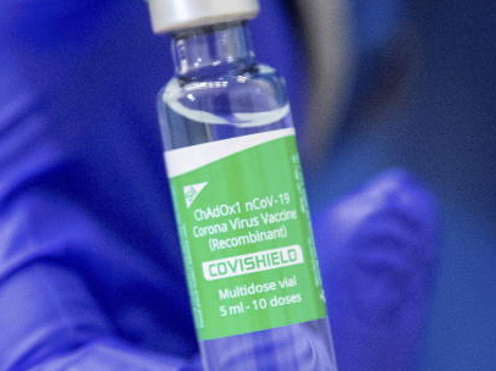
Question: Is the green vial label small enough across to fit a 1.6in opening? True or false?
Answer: True

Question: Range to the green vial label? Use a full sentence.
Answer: The green vial label lies at roughly 8.9in from the camera.

